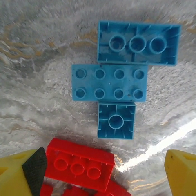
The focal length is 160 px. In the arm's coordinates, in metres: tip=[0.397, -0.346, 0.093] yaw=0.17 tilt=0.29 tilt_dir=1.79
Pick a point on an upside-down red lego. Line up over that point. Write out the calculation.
Upside-down red lego: pixel (78, 164)
Spot straight below the gripper: (105, 129)
Offset right in the image ≈ -0.025 m
Offset up in the image ≈ -0.036 m
Image right, in the arm's axes = (cos(yaw), sin(yaw)) = (cos(0.17), sin(0.17)) = (0.986, 0.169)
Image up, in the arm's axes = (-sin(yaw), cos(yaw)) = (-0.169, 0.986)
Move = offset right × image right + offset up × image up = -0.025 × (0.986, 0.169) + (-0.036) × (-0.169, 0.986) = (-0.019, -0.040) m
Target = tip + move = (0.397, -0.346) + (-0.019, -0.040) = (0.378, -0.386) m
Length of the move = √((-0.019)² + (-0.040)²) = 0.044 m
Lined up already (within 0.02 m)? 0.044 ≥ 0.02, so no
